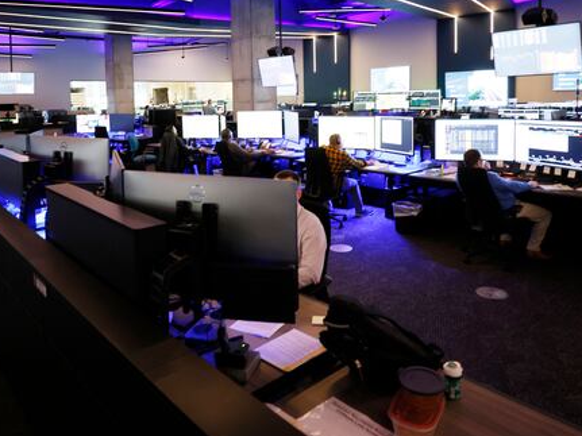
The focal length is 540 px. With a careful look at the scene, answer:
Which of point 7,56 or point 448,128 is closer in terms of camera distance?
point 448,128

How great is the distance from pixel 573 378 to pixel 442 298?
124 centimetres

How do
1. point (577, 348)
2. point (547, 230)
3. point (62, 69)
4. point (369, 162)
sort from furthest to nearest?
1. point (62, 69)
2. point (369, 162)
3. point (547, 230)
4. point (577, 348)

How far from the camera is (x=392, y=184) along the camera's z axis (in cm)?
683

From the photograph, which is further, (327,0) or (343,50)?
(343,50)

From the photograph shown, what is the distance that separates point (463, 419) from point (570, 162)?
4264 mm

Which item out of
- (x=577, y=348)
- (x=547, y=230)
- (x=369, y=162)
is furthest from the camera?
(x=369, y=162)

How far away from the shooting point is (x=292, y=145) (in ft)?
28.2

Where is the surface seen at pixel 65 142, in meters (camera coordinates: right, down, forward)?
(-1.45, -0.49, 3.40)

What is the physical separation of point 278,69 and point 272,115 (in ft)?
3.57

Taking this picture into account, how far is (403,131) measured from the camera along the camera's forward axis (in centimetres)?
646

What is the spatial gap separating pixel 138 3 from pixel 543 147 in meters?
10.4

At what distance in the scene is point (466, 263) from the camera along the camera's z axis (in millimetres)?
4940

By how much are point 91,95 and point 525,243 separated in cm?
1845

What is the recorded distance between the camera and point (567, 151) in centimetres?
493

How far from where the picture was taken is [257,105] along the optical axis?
10198 mm

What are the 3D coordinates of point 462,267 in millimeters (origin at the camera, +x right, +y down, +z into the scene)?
(1525, 442, 4841)

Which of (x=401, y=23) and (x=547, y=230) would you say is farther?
(x=401, y=23)

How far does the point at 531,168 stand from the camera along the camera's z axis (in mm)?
5359

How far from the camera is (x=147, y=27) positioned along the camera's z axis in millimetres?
13046

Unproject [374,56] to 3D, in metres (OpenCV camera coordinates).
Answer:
(2.38, -4.62, 15.16)

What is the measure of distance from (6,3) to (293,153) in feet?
18.7

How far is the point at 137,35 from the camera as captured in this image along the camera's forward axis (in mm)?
15244
